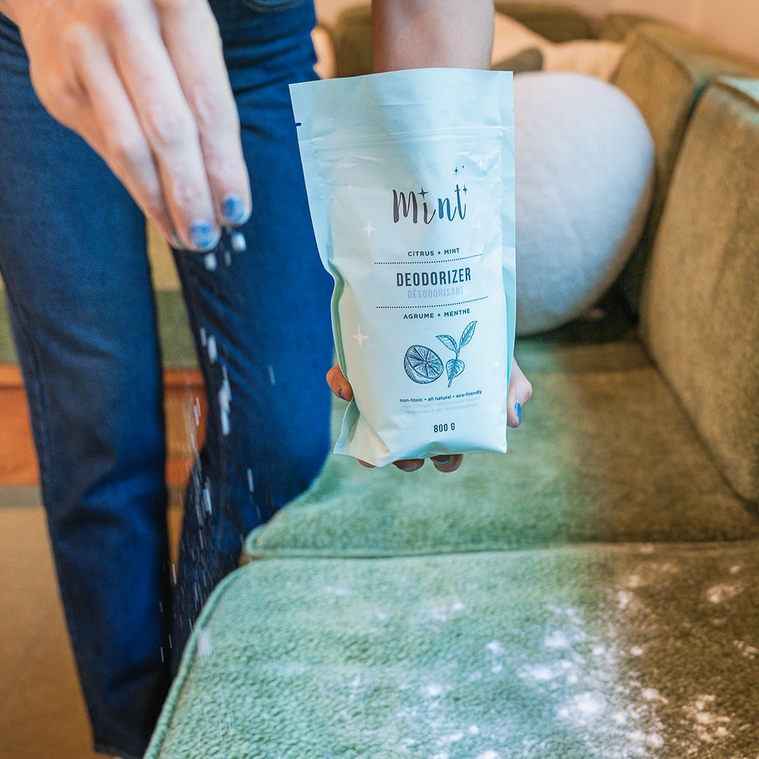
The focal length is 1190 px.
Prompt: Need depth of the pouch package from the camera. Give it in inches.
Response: about 28.8 in

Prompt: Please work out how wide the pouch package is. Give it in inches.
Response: about 4.6 in

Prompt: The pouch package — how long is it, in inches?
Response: about 9.4 in

